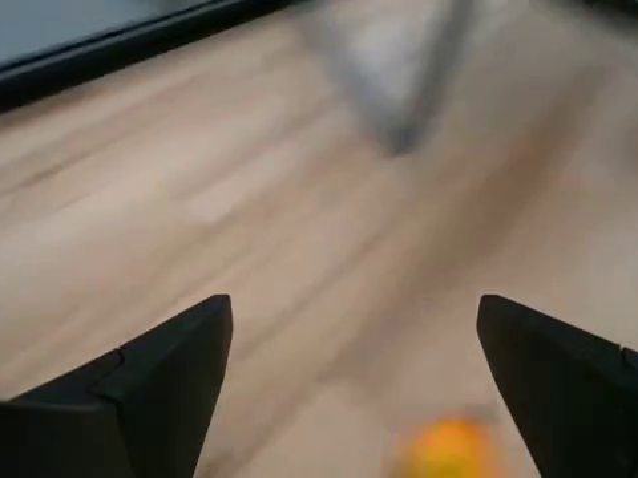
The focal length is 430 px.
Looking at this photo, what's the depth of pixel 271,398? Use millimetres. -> Its depth is about 169 mm.
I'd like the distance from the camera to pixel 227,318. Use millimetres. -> It's about 103 mm away.
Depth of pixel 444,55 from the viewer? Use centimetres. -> About 40.0 cm.
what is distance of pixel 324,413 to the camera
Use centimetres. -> Maybe 16.8 cm.
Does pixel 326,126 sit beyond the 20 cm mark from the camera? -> yes
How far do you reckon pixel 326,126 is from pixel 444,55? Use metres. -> Estimated: 0.180 m.
